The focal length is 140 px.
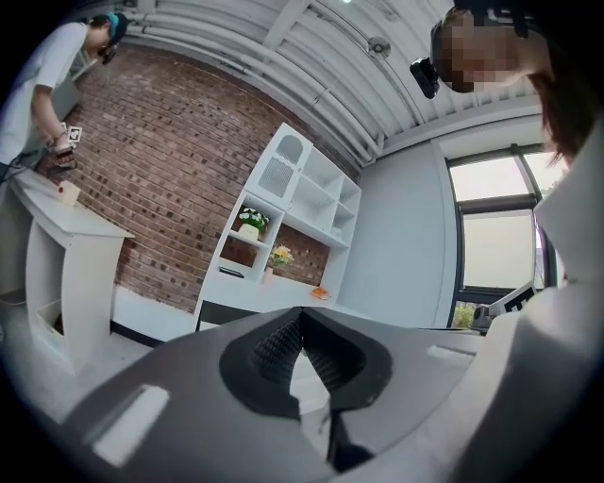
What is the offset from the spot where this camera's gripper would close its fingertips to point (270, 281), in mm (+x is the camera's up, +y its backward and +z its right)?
(-255, -884, -229)

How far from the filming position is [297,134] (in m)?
0.985

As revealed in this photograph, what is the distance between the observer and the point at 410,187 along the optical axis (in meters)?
1.310

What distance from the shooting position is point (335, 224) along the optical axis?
4.812 ft

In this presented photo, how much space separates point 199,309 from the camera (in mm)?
363

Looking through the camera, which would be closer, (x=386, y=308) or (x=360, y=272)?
(x=386, y=308)

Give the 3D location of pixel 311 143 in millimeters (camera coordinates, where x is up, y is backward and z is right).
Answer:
(791, -1056, 90)

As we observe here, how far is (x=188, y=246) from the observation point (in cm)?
85.2

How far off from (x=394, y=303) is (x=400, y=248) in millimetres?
513

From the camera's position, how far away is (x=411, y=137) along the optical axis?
1.288 m

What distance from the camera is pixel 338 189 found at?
1241mm

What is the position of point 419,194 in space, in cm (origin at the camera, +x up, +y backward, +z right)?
(45.8, -119.7, 122.7)

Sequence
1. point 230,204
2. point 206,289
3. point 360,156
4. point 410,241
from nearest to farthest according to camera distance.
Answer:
1. point 206,289
2. point 230,204
3. point 410,241
4. point 360,156

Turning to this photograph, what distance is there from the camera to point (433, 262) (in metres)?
0.925

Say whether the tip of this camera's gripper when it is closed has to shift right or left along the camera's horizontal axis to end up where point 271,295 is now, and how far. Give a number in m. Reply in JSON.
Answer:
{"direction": "left", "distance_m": 0.163}

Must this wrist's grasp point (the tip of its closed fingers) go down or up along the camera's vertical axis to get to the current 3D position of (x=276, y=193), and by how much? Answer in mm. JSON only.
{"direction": "up", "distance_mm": 344}

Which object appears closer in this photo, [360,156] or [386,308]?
[386,308]

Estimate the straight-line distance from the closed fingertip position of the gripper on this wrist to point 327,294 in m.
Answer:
1.193

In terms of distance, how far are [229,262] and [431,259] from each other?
1.595 metres

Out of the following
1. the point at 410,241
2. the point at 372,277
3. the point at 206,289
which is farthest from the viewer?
the point at 372,277

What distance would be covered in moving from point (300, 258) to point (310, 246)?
154 mm

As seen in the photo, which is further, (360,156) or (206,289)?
(360,156)

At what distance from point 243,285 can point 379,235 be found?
1.406 meters

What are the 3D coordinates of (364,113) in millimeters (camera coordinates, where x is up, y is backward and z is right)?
(1628, -1405, 825)

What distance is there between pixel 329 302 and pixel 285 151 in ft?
4.051

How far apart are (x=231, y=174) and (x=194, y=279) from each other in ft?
2.778

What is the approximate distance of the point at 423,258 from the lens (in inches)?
39.82
